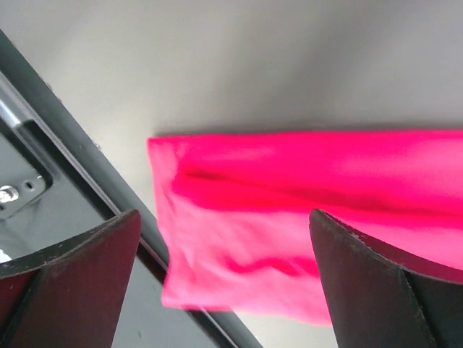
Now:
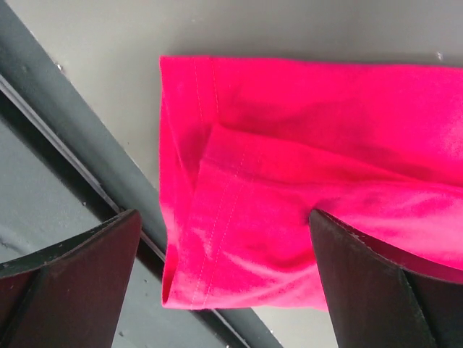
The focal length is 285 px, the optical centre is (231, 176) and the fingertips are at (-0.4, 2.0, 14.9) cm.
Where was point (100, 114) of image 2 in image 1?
[121, 172]
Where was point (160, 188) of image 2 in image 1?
[157, 217]
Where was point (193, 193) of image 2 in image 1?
[175, 219]
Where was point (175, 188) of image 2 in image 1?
[166, 216]
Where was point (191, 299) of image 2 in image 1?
[178, 295]
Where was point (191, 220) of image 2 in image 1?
[176, 238]
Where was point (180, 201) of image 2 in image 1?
[170, 226]
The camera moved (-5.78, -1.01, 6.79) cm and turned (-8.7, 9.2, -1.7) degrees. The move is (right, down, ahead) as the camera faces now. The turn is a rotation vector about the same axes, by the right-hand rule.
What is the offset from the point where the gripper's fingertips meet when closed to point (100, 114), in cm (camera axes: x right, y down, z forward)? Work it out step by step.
Match in image 1: (121, 172)
Lens distortion: small
Corrected for the turn = (121, 172) rotated by (8.7, -9.2, 1.7) degrees = (63, 122)
Disparity in x = 63 - 100 = -37 px
Pixels from centre = 63 - 231 = -168 px
Depth = (focal length × move right - pixels from centre × move ahead) / disparity = (285 × (-5.78) - (-168) × 6.79) / (-37) = (-1647.3 - (-1140.72)) / (-37) = -506.58 / (-37) = 13.7 cm
Right of the camera = (x - centre x) × depth / focal length = (100 - 231) × 13.7 / 285 = -6.3 cm
Down from the camera = (y - centre y) × depth / focal length = (114 - 176) × 13.7 / 285 = -3.0 cm
From the fingertips = (right, down, depth) - fingertips = (-6.3, -3.0, 13.7) - (-0.4, 2.0, 14.9) = (-5.9, -5.0, -1.2) cm
Between the fingers? no
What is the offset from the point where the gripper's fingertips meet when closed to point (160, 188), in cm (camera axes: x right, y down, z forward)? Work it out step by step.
Match in image 1: (157, 217)
Lens distortion: small
Corrected for the turn = (157, 217) rotated by (8.7, -9.2, 1.7) degrees = (106, 171)
Disparity in x = 106 - 160 = -54 px
Pixels from centre = 106 - 231 = -125 px
Depth = (focal length × move right - pixels from centre × move ahead) / disparity = (285 × (-5.78) - (-125) × 6.79) / (-54) = (-1647.3 - (-848.75)) / (-54) = -798.55 / (-54) = 14.8 cm
Right of the camera = (x - centre x) × depth / focal length = (160 - 231) × 14.8 / 285 = -3.7 cm
Down from the camera = (y - centre y) × depth / focal length = (188 - 176) × 14.8 / 285 = 0.6 cm
From the fingertips = (right, down, depth) - fingertips = (-3.7, 0.6, 14.8) - (-0.4, 2.0, 14.9) = (-3.3, -1.4, -0.1) cm
Between the fingers? maybe
